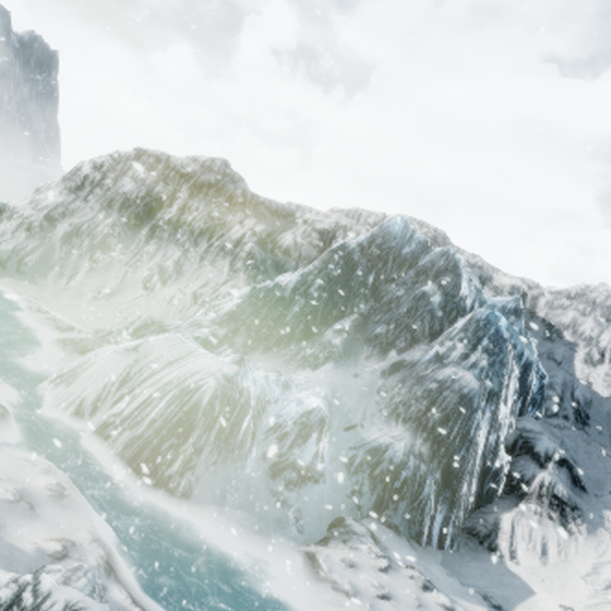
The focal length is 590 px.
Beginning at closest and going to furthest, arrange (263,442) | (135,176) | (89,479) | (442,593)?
(89,479) < (442,593) < (263,442) < (135,176)

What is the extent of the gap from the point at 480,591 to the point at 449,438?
245 cm

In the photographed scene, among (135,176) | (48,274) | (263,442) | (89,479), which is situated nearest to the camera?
(89,479)

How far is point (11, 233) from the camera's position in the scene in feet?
45.4

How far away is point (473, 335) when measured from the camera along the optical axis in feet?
41.0

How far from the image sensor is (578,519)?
34.9ft

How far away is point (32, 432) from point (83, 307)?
6.51 m

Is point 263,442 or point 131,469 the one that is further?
point 263,442

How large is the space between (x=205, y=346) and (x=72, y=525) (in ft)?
19.6

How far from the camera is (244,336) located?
1158cm

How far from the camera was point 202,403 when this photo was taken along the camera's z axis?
23.9ft

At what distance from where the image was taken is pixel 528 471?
1093cm

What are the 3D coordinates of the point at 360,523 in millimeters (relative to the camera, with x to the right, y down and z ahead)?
(613, 2754, 8259)

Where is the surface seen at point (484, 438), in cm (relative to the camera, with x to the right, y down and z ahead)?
(286, 215, 1101)

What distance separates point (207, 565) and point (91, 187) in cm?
1213

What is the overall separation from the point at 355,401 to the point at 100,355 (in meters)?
4.47

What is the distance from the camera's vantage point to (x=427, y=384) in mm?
11251

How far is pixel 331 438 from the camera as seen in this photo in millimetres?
9502

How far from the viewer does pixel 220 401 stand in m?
7.45

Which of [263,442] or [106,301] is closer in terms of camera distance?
[263,442]

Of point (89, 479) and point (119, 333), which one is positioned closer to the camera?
point (89, 479)

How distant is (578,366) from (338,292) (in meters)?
5.61

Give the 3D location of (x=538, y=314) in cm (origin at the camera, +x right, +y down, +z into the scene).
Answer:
(560, 11, 1626)
